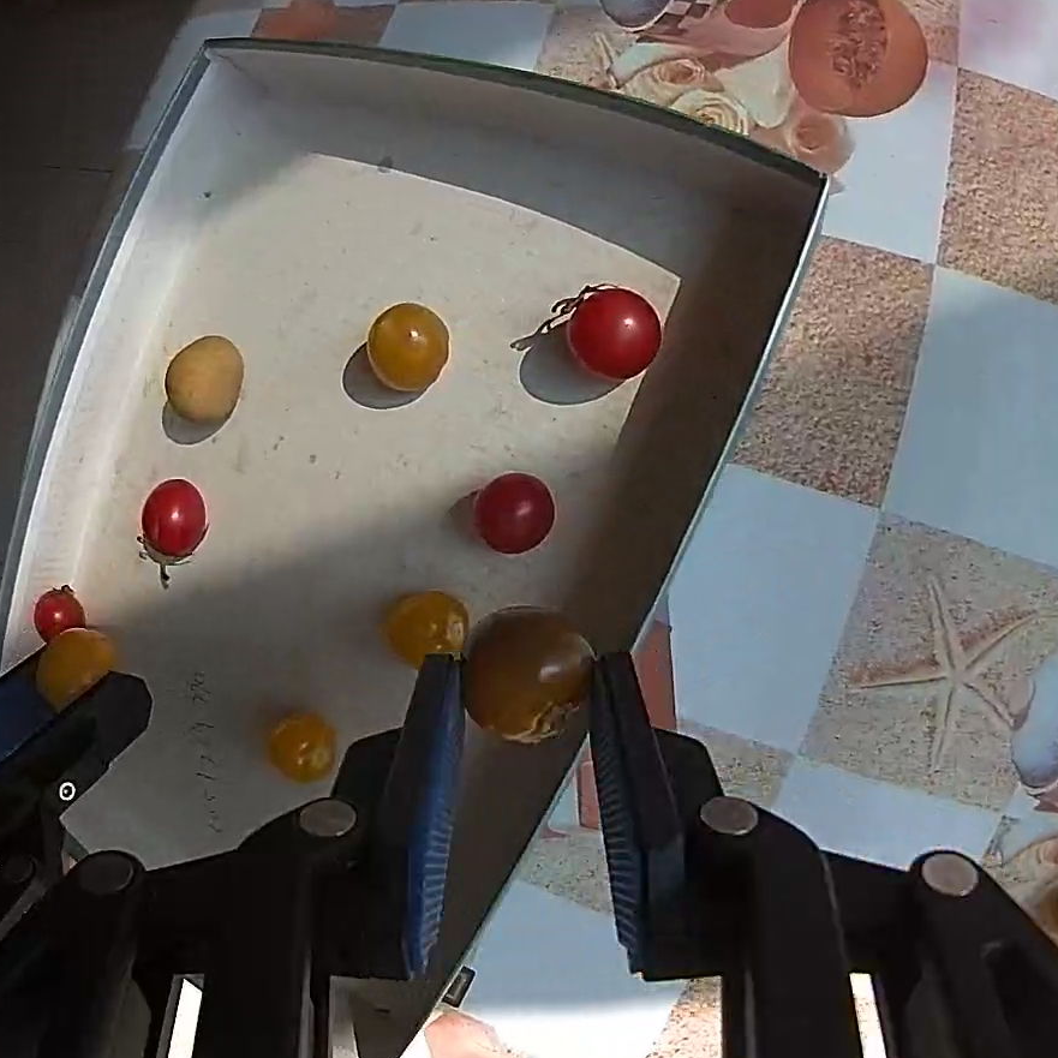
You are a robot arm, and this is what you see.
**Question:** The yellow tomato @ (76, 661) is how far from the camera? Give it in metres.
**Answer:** about 0.164 m

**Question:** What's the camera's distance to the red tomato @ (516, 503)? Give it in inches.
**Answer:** about 7.1 in

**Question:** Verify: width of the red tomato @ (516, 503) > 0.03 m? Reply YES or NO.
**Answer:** NO

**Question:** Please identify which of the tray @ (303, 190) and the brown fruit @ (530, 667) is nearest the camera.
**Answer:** the brown fruit

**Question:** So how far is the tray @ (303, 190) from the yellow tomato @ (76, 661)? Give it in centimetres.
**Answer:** about 16.4 cm

